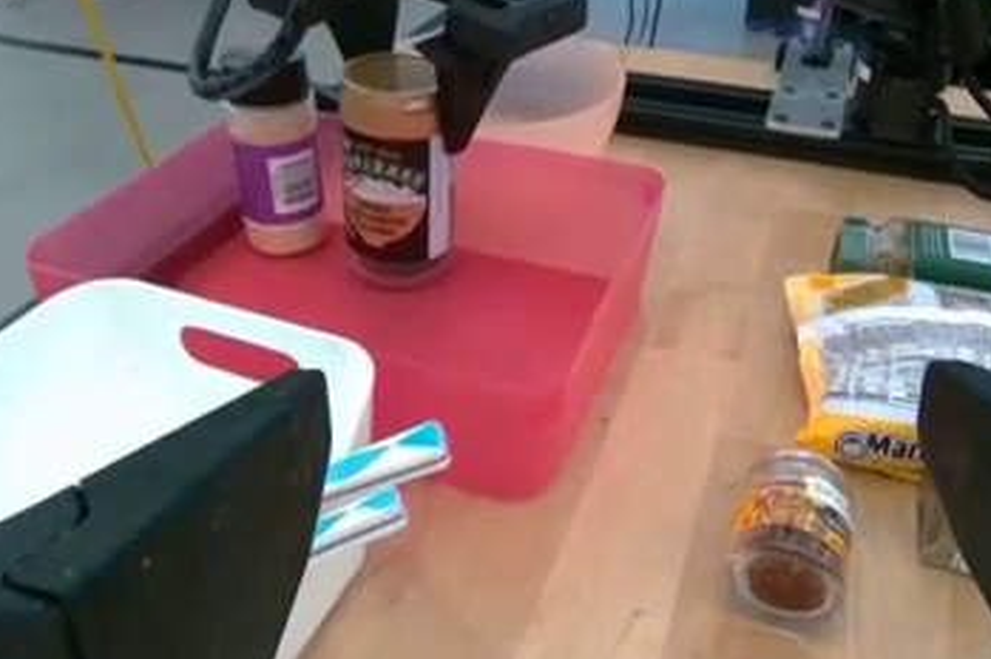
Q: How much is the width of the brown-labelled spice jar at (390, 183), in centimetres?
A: 5 cm or so.
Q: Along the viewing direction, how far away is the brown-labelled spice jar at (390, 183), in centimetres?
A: About 46 cm from the camera.
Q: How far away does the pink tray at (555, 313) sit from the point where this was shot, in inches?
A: I'd say 19 in.
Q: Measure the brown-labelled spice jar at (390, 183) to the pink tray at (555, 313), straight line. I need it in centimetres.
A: roughly 11 cm
